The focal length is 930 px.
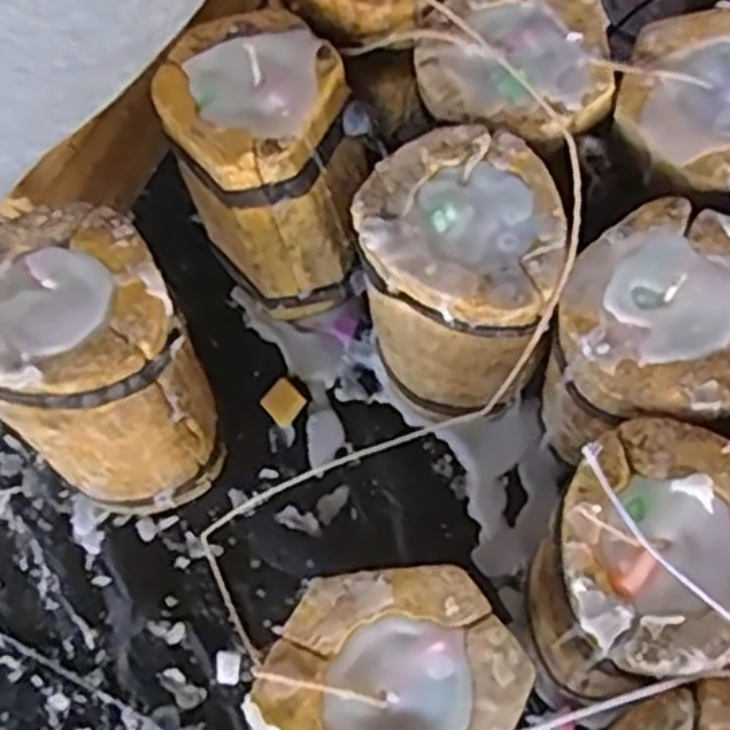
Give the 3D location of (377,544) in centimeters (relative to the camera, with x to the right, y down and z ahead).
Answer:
(0.7, 9.4, 48.9)

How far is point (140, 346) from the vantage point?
0.379 meters

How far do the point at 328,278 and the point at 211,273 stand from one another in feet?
0.267

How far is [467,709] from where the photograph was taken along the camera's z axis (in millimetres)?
322

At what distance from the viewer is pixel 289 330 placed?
53.3cm

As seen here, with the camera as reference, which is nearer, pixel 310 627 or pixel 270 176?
pixel 310 627

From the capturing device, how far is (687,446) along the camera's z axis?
0.343m

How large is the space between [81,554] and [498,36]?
1.114 ft

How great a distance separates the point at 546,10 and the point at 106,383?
10.20 inches

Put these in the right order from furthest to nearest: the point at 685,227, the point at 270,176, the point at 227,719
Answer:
the point at 227,719 > the point at 270,176 > the point at 685,227

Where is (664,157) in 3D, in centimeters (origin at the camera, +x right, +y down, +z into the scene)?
(13.2, -9.1, 40.0)

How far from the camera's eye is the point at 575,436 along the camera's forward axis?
431mm

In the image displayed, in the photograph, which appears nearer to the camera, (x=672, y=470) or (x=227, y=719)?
(x=672, y=470)

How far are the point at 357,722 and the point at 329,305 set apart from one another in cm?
26.6

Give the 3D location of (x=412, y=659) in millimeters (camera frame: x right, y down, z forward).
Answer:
(17, 105, 329)

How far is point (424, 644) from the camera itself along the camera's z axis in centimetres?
33.0

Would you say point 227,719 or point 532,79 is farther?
point 227,719

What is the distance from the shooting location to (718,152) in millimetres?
394

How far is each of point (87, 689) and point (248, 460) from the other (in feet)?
0.461

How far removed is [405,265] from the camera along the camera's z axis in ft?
1.247

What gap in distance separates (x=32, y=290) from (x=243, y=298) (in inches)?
6.65

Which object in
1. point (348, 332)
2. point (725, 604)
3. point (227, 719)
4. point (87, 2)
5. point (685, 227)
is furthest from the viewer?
point (348, 332)

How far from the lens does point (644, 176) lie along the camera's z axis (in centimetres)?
41.9
